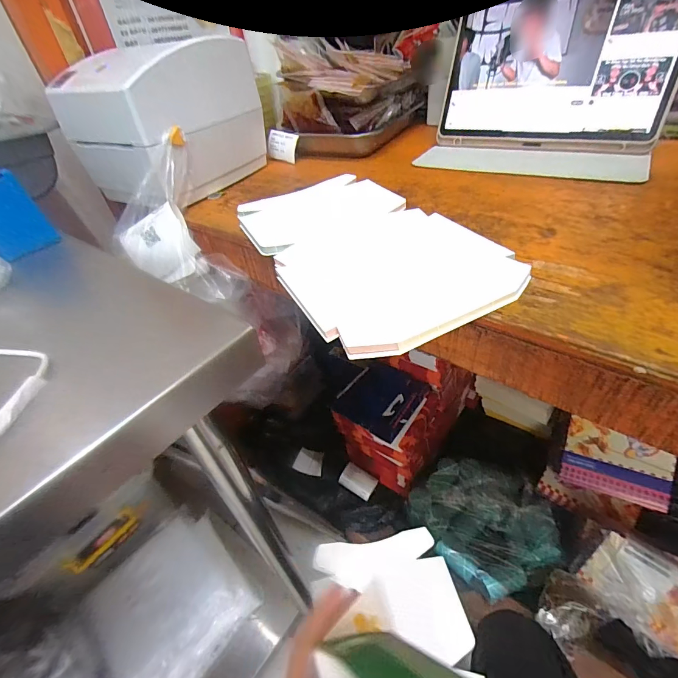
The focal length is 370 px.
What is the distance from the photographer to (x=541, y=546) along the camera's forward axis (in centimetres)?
69.3

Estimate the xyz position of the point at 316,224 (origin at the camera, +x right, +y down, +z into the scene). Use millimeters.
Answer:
(-25, -129, 414)

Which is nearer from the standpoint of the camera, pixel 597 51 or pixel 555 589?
pixel 597 51

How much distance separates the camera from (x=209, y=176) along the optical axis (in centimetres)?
51.9

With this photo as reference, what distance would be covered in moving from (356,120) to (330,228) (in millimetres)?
256

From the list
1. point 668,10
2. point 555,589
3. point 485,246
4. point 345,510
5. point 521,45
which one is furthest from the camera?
point 345,510

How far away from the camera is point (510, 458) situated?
38.90 inches

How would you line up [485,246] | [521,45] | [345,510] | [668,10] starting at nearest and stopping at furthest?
[485,246] → [668,10] → [521,45] → [345,510]

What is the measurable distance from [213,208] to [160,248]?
0.297 feet

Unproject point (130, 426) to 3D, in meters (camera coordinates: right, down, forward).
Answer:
(-0.120, 0.051, 0.211)

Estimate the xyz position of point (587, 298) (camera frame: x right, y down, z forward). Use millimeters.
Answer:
(186, -30, 274)

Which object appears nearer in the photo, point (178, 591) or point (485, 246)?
point (485, 246)

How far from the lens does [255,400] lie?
621 millimetres

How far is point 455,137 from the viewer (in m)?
0.585

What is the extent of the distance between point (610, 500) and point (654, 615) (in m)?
0.201

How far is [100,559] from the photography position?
2.261 ft

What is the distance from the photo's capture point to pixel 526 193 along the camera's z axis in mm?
423

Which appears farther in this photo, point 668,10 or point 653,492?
point 653,492

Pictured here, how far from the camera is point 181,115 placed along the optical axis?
46.9 cm

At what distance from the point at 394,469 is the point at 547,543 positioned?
1.034ft

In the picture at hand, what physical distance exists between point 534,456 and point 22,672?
3.540 feet

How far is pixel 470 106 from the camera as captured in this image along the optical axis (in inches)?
22.21

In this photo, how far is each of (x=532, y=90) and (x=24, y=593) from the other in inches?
42.34
